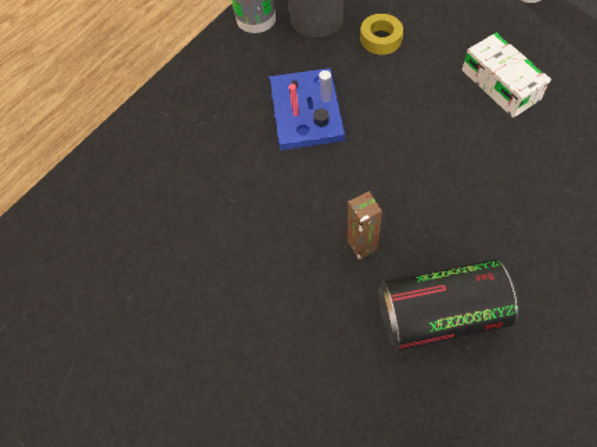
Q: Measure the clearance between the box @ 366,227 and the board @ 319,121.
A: 12.6 cm
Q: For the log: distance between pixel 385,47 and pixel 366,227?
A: 30.2 cm
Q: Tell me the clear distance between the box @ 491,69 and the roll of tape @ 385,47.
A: 9.1 cm
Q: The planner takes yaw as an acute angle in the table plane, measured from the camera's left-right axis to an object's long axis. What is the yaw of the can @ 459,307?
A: 9 degrees
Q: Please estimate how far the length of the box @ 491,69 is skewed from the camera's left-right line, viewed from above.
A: 57 degrees
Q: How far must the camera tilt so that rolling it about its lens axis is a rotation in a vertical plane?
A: 64 degrees
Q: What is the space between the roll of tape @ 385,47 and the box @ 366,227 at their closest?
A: 26.5 cm
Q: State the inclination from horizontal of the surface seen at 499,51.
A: 0 degrees
